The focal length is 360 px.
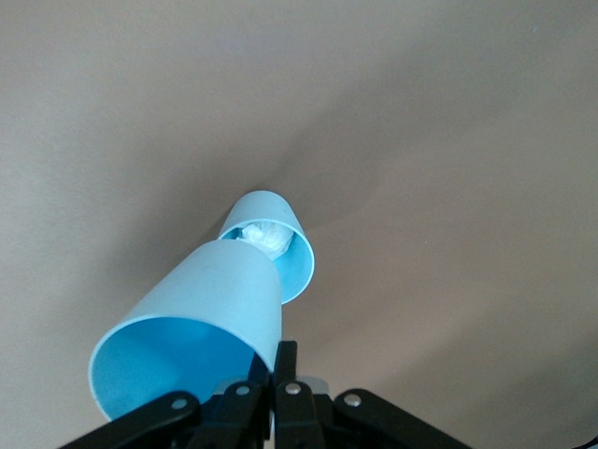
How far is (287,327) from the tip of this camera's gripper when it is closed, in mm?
241

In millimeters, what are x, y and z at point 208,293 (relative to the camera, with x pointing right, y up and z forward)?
(-37, -27, 143)

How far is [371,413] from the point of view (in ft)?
0.334

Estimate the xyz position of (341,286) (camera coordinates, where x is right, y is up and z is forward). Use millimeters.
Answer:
(42, -64, 383)

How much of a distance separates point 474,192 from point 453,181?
0.084 feet

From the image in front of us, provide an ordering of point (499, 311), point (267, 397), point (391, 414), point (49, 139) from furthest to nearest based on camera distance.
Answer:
point (499, 311)
point (49, 139)
point (267, 397)
point (391, 414)

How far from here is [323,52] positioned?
0.916 feet

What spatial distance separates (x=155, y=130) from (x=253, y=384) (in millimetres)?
236

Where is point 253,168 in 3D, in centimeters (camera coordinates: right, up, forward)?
(-4.1, 5.0, 31.4)

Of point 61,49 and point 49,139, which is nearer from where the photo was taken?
point 61,49

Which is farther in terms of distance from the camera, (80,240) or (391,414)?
(80,240)

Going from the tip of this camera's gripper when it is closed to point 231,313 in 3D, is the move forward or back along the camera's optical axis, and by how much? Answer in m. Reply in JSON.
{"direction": "back", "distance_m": 0.029}

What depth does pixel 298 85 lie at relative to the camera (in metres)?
0.289

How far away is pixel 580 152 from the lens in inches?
13.34

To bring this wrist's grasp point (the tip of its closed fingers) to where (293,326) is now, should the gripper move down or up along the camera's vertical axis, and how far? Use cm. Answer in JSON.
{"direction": "down", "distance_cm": 5.2}

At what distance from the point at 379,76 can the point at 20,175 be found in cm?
30.4

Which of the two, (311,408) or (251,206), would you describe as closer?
(311,408)

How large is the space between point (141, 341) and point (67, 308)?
24.4 cm

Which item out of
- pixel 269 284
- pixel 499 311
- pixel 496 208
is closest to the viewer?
pixel 269 284

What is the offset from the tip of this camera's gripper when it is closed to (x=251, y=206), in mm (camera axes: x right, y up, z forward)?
(-27, 75, 113)

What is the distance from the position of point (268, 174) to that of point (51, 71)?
177 mm

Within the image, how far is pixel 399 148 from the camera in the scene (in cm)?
32.1

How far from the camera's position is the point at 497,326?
43.6 cm

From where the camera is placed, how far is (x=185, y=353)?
0.189m

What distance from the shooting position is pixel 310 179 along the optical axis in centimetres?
32.5

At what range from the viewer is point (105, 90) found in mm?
272

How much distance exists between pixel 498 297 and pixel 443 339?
0.264 ft
